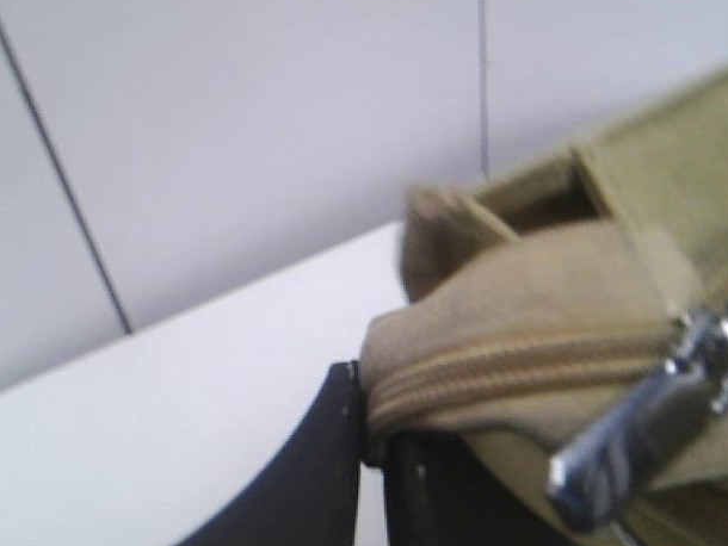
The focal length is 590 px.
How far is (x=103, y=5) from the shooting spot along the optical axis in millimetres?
334

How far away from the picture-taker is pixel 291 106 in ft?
1.413

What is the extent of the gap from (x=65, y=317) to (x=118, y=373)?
65 mm

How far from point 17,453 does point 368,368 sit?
0.301 m

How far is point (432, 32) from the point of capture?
475 millimetres

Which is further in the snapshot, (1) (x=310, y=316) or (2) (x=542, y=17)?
(2) (x=542, y=17)

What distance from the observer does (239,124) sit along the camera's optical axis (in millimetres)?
413

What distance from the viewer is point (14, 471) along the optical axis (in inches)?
12.36

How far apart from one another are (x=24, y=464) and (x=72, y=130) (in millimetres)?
191

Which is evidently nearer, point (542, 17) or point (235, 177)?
point (235, 177)

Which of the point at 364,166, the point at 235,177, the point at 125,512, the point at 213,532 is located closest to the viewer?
the point at 213,532

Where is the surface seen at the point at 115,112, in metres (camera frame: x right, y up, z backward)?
(-0.154, 0.100, -0.362)

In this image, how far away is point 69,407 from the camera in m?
0.348

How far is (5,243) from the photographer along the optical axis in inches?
14.07

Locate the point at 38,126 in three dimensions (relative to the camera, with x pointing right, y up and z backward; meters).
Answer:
(-0.189, 0.085, -0.340)

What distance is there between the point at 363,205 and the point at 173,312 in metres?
0.181

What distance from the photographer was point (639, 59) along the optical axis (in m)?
0.637

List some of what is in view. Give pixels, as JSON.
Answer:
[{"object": "zipper", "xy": [518, 360]}]
